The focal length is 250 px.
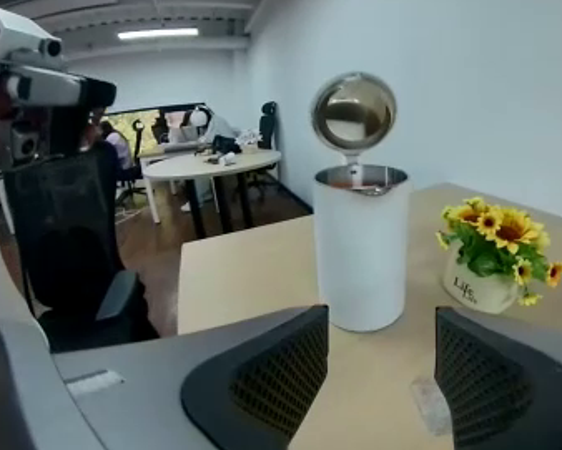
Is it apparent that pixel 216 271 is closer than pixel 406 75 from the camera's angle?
Yes

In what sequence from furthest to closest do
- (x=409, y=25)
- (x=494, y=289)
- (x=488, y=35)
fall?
(x=409, y=25), (x=488, y=35), (x=494, y=289)

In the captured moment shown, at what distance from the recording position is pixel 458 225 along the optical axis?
1.035ft

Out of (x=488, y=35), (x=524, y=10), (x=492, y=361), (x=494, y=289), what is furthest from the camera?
(x=488, y=35)

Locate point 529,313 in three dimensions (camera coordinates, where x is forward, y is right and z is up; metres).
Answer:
(0.267, 0.377, -0.165)

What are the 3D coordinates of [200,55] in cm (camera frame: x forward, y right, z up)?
(507.2, -203.3, 360.5)

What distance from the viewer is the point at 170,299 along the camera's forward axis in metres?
1.787

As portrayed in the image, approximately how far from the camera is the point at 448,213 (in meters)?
0.358

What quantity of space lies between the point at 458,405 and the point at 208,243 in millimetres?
666

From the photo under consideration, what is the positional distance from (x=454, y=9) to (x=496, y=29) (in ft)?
0.766

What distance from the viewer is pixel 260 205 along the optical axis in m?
3.435

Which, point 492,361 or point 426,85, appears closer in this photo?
point 492,361

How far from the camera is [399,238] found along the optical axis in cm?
29.8

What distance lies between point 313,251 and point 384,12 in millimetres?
1350

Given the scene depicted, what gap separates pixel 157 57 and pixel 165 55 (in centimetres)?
18.2

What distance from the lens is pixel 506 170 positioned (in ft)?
2.062

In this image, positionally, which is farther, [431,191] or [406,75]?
[406,75]

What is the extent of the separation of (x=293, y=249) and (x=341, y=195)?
1.122 ft

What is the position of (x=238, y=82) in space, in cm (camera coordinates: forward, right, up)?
(536.4, -112.6, 314.7)

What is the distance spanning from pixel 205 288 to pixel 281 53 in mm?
3089

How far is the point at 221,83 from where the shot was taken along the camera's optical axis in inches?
214.07

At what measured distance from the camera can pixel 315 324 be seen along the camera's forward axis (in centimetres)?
10.8

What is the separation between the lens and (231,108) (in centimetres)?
571.4
